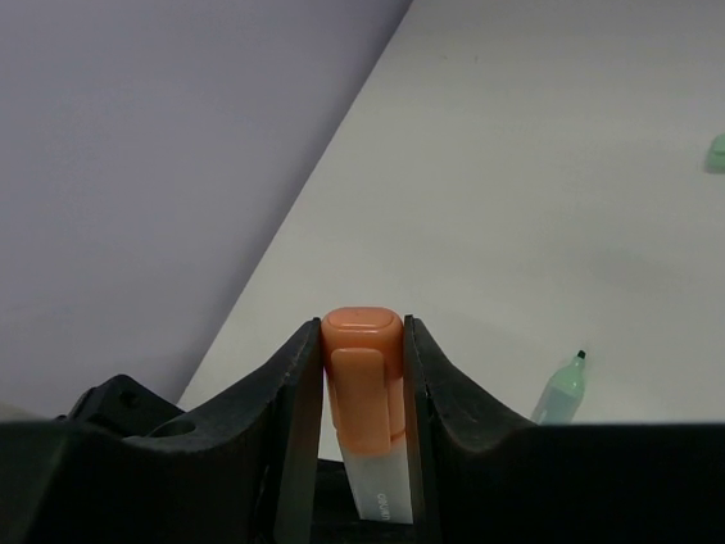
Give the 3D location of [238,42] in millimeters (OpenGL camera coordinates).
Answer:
(-146, 268, -594)

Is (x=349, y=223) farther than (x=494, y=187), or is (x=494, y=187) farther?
(x=349, y=223)

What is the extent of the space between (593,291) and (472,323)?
0.097m

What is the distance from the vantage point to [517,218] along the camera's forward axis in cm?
42.0

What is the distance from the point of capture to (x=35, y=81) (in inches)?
19.58

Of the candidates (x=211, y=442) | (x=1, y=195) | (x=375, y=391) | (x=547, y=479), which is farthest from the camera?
(x=1, y=195)

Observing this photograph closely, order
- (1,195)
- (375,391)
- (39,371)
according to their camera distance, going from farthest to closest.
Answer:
(39,371) → (1,195) → (375,391)

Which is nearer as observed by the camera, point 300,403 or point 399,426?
point 300,403

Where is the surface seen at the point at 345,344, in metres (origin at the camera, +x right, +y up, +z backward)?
(-0.004, -0.020, -0.138)

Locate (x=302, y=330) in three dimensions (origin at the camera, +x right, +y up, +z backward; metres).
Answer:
(-0.016, -0.016, -0.138)

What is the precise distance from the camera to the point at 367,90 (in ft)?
2.193

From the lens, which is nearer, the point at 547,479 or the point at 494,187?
the point at 547,479

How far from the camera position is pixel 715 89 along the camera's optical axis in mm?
349

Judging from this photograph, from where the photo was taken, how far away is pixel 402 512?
177 millimetres

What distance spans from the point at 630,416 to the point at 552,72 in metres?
0.318

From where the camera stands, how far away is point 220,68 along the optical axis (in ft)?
1.938

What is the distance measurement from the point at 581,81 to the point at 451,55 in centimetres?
18.9

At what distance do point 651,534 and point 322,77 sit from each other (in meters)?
0.695

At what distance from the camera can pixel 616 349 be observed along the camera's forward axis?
324 mm

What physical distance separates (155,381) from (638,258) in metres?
0.568

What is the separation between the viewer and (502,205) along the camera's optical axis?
1.429ft

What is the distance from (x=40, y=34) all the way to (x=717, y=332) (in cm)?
61.4

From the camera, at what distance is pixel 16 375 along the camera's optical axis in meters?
0.559
